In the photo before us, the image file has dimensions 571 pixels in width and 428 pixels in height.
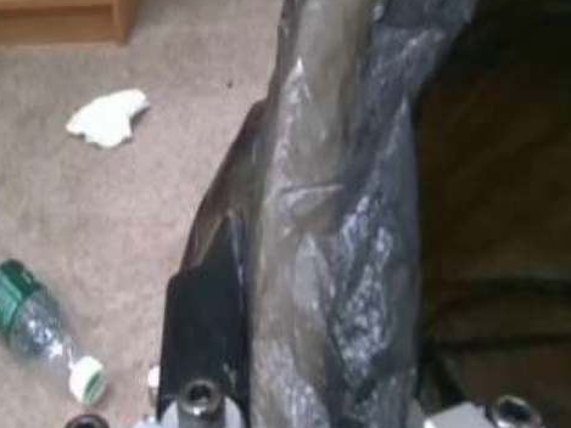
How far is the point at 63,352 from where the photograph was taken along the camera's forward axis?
56.0cm

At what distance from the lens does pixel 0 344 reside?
0.59m

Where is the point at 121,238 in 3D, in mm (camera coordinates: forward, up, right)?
(704, -23, -200)

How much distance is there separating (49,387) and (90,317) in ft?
0.26

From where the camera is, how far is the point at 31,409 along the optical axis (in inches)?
21.15

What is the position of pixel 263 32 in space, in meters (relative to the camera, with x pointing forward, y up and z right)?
(1.073, 0.242, -0.043)

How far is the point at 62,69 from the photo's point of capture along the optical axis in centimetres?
97.6

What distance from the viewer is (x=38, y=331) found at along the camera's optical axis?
0.56 metres

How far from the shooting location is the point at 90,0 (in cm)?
102.5

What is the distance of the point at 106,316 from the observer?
0.62 metres

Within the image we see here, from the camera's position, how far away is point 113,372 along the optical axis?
57.1 cm

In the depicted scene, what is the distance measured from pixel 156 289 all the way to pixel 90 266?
86mm

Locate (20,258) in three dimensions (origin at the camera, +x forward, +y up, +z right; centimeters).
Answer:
(67.6, -4.0, -31.7)

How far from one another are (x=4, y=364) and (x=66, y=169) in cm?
27.6

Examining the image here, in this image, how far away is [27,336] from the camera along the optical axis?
1.829ft
